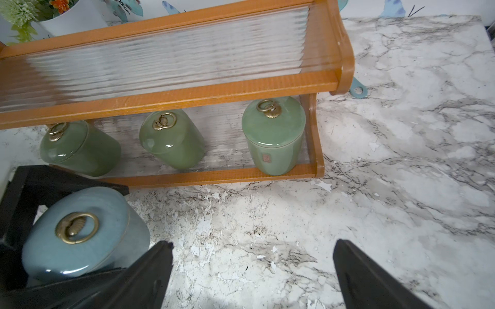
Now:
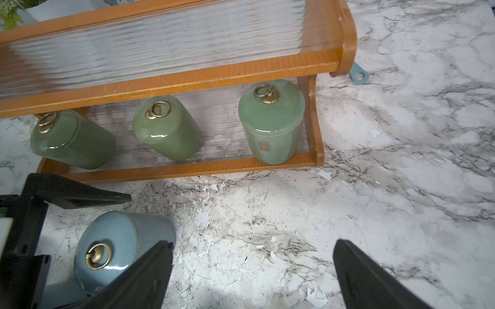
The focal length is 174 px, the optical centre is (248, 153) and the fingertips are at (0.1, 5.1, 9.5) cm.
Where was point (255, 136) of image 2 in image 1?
[257, 148]
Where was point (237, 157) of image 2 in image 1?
[239, 167]
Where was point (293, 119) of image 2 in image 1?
[294, 133]
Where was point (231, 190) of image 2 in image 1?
[232, 200]
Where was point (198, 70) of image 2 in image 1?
[205, 87]
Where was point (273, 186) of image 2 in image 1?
[274, 196]
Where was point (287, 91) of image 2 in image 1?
[289, 105]
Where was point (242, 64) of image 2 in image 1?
[246, 82]
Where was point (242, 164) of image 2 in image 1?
[244, 174]
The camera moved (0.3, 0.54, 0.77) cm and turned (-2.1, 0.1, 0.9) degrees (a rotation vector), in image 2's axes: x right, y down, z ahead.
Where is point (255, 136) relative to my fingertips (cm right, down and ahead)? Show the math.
Match in image 1: (257, 148)
Lens distortion: small
Corrected for the turn = (257, 148) rotated by (2.1, -0.1, -0.9) degrees = (257, 141)
Parallax in y = 141 − 136 = 5 px, too small to triangulate
Estimated depth ≈ 20.1 cm
Right of the camera ≈ 0.8 cm
Down from the camera ≈ -1.8 cm
From the fingertips = (right, down, depth) − fingertips = (0.8, -1.8, 20.1) − (0.1, 5.1, 9.5) = (0.7, -6.9, 10.6) cm
Between the fingers? no
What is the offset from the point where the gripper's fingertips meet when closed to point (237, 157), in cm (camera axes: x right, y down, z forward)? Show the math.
Match in image 1: (239, 167)
Lens distortion: small
Corrected for the turn = (239, 167) rotated by (2.1, -0.1, -0.9) degrees = (239, 161)
Parallax in y = 161 − 157 = 4 px, too small to triangulate
Estimated depth ≈ 29.7 cm
Right of the camera = (x − centre x) × depth / focal length = (237 − 248) × 29.7 / 174 = -1.9 cm
Down from the camera = (y − centre y) × depth / focal length = (157 − 153) × 29.7 / 174 = 0.7 cm
From the fingertips = (right, down, depth) − fingertips = (-1.9, 0.7, 29.7) − (0.1, 5.1, 9.5) = (-2.0, -4.4, 20.2) cm
Between the fingers? no
